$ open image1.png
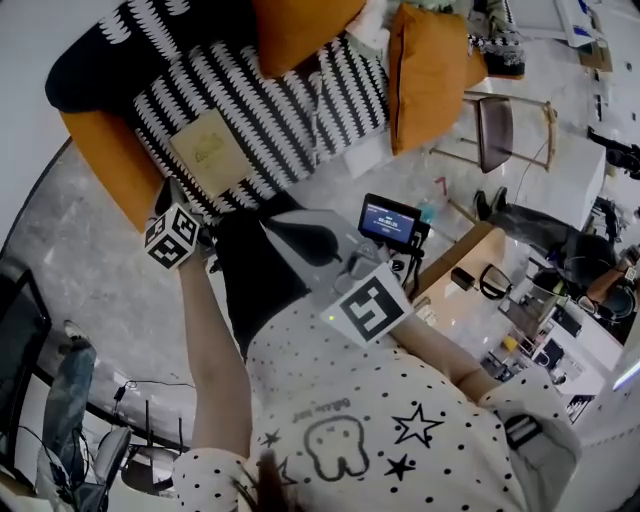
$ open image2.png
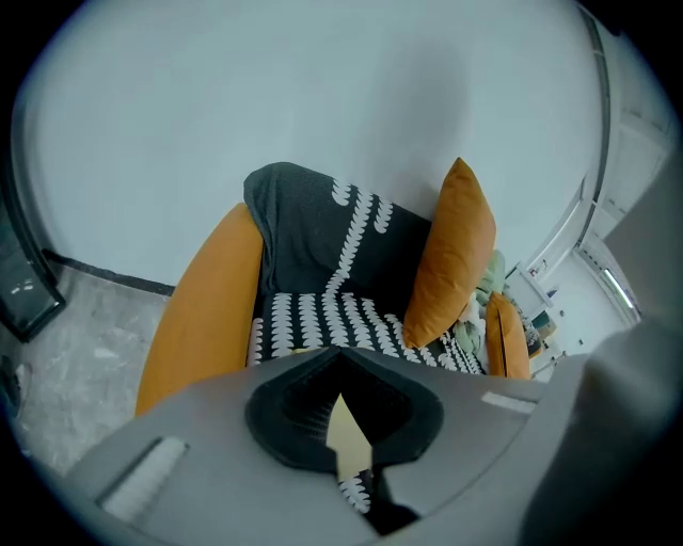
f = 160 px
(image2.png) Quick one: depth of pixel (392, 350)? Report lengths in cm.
38

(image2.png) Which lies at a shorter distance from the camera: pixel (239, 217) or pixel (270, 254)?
pixel (239, 217)

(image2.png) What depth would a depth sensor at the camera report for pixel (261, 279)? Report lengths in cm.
33

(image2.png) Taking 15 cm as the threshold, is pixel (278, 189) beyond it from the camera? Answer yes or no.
Yes

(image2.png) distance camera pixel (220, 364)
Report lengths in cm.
13

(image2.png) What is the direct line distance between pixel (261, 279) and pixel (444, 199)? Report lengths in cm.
48

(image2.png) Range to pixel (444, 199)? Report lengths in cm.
35

